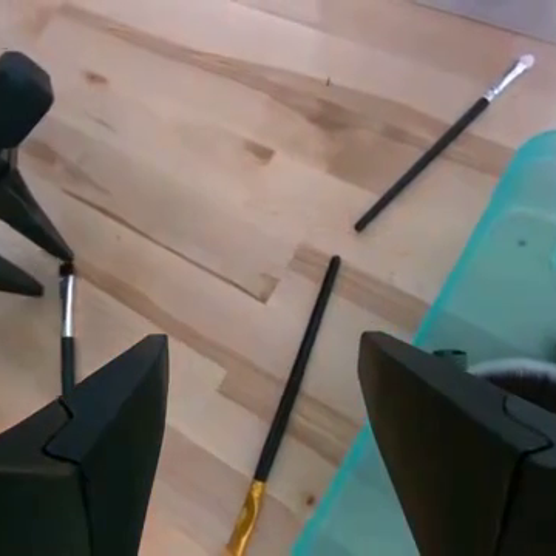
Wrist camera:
lateral correction for the dark-handled brush seen at [280, 423] ... right by 1.8 cm
the dark-handled brush seen at [280, 423] ahead of fingertips along the tool axis ... 13.1 cm
Camera frame vertical offset sign from the gripper axis for the dark-handled brush seen at [280, 423] ... down
